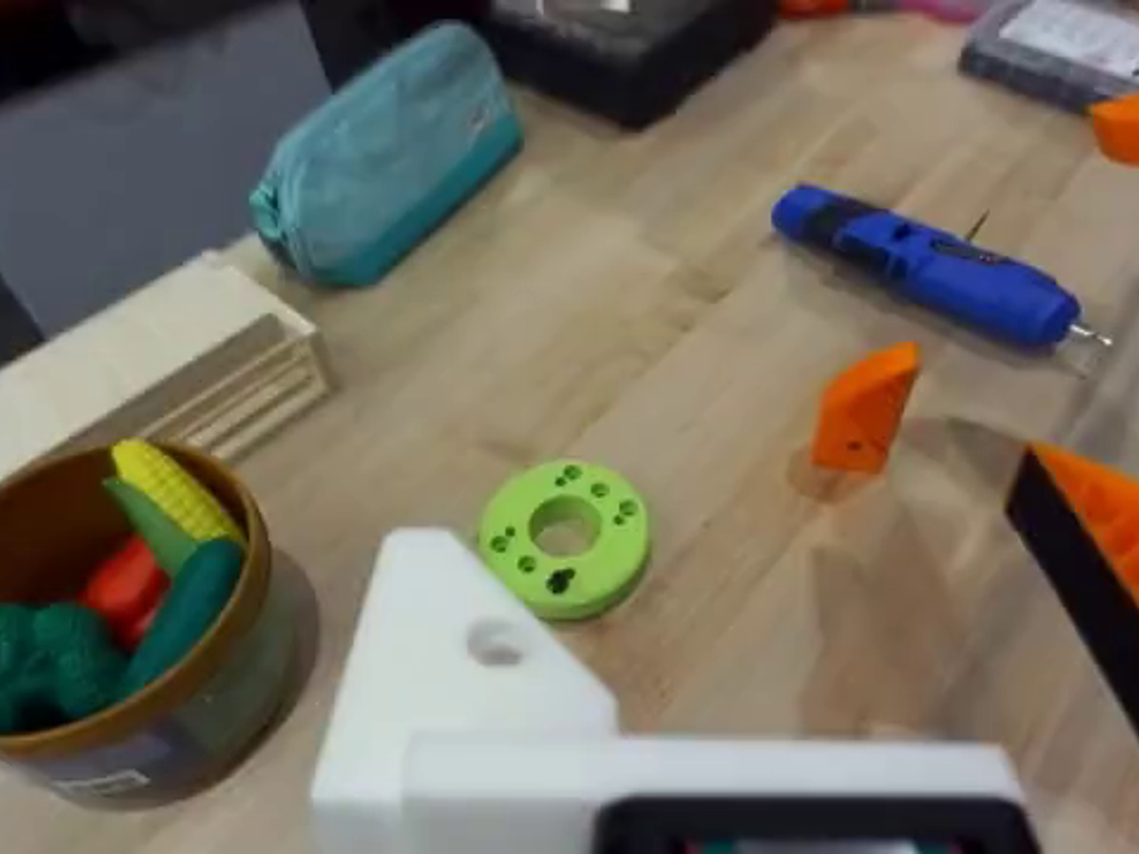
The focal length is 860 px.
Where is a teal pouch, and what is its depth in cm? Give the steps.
Pixel: (390, 155)
Edge pixels: (333, 98), (444, 219)
Apparent size = √((444 − 333)² + (219 − 98)²) = 164 px
True size ≈ 10.8 cm
Depth = focal length × true size / apparent size = 860 × 10.8 / 164 = 56.6 cm
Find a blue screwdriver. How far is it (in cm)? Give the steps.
Pixel: (969, 283)
Edge pixels: (782, 200), (1110, 345)
Apparent size = √((1110 − 782)² + (345 − 200)²) = 359 px
True size ≈ 22.9 cm
Depth = focal length × true size / apparent size = 860 × 22.9 / 359 = 54.9 cm
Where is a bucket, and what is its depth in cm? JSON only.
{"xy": [15, 553], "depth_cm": 38.3}
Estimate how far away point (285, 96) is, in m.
1.470
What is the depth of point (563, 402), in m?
0.528
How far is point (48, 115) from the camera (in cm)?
125.6
